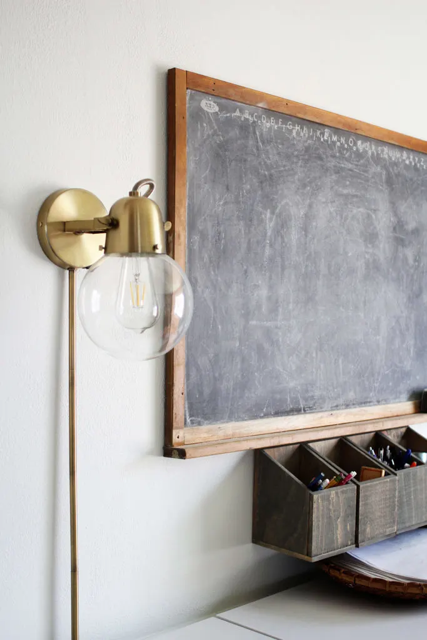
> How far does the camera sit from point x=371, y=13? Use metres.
2.22 m
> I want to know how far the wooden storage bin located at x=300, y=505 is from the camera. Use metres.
1.82 m
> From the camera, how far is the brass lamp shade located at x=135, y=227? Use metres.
1.43 m
